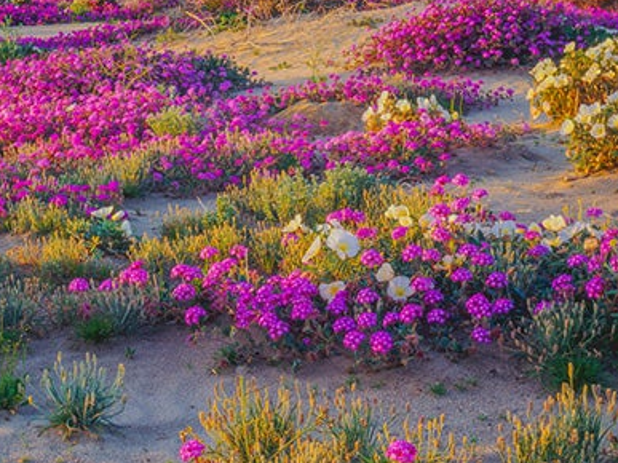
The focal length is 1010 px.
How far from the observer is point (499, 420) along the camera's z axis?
4934mm

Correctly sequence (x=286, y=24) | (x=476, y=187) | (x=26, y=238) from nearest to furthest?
(x=26, y=238)
(x=476, y=187)
(x=286, y=24)

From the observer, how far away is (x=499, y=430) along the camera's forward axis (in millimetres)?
4659

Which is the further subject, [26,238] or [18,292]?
[26,238]

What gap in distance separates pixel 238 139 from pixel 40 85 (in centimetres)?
465

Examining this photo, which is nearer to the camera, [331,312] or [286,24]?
[331,312]

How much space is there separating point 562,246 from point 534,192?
308 centimetres

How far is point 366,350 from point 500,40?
1091 centimetres

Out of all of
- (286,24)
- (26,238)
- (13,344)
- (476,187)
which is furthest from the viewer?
(286,24)

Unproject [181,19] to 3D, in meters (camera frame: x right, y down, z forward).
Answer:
(-2.90, -4.83, 22.62)

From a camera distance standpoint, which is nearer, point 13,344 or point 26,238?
point 13,344

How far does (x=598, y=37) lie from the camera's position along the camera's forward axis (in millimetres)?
16445

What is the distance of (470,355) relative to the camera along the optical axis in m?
5.62

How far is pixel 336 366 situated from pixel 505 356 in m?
0.88

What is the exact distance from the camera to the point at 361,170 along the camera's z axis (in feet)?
29.4

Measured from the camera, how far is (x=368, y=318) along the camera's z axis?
17.9 feet

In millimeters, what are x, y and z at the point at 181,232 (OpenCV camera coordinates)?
(-953, 5, 7478)

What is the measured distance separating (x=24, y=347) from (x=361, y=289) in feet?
6.25

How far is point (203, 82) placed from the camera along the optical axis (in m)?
14.1

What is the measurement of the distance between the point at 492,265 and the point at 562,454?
1829 millimetres

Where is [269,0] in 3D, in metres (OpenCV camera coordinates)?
(-0.87, -5.06, 21.94)

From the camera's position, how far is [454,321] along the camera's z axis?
5.70m

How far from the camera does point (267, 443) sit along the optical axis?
409 centimetres
